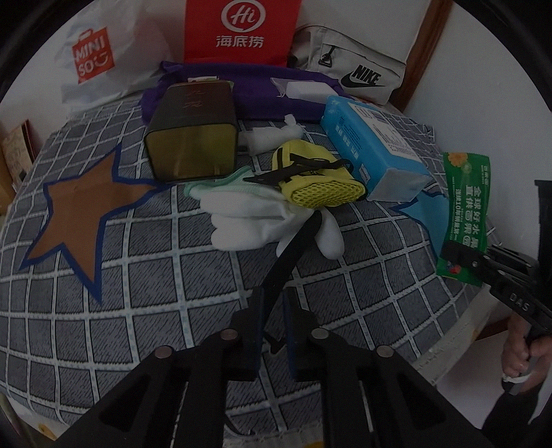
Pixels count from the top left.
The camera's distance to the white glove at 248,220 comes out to 15 centimetres.
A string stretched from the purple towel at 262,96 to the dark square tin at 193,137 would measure 15 centimetres.
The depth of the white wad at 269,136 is 22 centimetres.
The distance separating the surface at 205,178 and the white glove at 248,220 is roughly 8 centimetres.
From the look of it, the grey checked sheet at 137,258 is 14 centimetres from the camera.
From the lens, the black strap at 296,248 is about 15 centimetres away.
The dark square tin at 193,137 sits 15 centimetres from the camera.
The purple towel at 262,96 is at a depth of 24 centimetres.
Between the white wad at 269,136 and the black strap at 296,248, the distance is 14 centimetres.
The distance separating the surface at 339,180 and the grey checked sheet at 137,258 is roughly 16 centimetres.
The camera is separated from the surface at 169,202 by 17 centimetres.
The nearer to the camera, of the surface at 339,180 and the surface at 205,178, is the surface at 339,180.
